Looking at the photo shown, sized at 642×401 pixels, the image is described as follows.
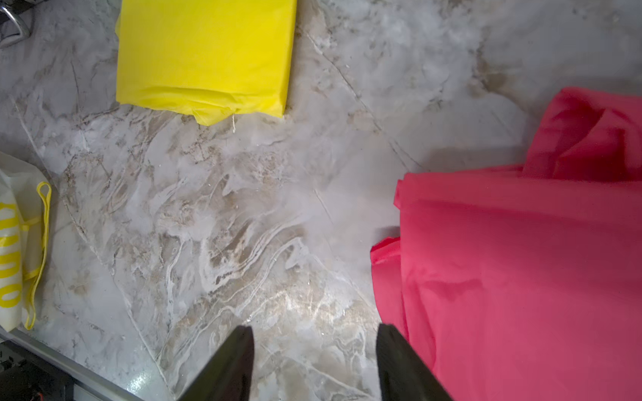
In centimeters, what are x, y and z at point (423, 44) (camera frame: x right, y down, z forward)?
(7.5, -10.7, 18.4)

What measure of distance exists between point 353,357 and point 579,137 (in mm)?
205

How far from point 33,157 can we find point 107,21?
0.244 metres

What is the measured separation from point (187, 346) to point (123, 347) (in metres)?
0.115

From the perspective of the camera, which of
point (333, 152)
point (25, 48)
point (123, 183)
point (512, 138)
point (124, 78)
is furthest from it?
point (25, 48)

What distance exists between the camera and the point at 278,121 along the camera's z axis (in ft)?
0.754

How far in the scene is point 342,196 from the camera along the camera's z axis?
211 mm

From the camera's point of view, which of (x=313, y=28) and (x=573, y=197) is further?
(x=313, y=28)

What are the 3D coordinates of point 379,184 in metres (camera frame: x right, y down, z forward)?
(0.045, -0.012, 0.200)

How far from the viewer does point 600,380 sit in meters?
0.128

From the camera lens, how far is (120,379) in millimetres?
326

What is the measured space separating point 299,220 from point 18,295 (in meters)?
0.441

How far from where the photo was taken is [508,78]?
0.167m

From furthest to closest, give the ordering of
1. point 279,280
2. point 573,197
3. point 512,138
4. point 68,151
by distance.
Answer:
point 68,151 > point 279,280 > point 512,138 > point 573,197

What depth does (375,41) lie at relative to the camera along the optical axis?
196mm

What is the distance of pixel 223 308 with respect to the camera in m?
0.261

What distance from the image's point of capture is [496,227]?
0.139m

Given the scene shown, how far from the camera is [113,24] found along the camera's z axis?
0.311 metres

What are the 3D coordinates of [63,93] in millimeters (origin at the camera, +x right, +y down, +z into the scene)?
(-371, -144, 354)

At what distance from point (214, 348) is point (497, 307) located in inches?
10.13

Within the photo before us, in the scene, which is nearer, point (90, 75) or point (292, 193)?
point (292, 193)

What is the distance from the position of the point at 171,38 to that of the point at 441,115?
27.0 centimetres

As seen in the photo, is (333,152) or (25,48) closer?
(333,152)
